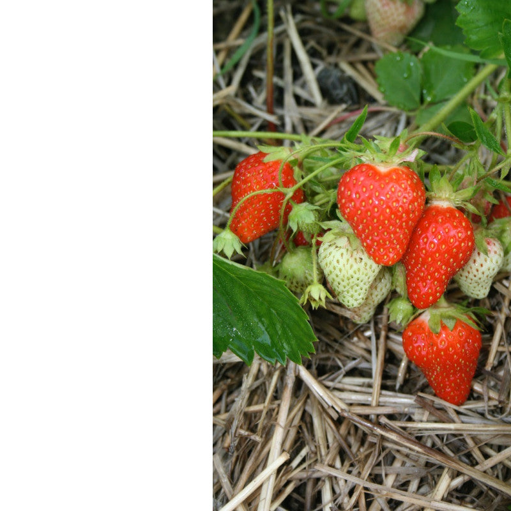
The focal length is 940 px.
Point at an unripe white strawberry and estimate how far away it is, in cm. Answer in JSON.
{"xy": [346, 266], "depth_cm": 37.3}
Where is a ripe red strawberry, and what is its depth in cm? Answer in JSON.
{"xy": [436, 252], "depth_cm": 37.0}
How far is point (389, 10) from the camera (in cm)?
49.3
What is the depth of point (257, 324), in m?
0.389
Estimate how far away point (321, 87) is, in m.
0.525
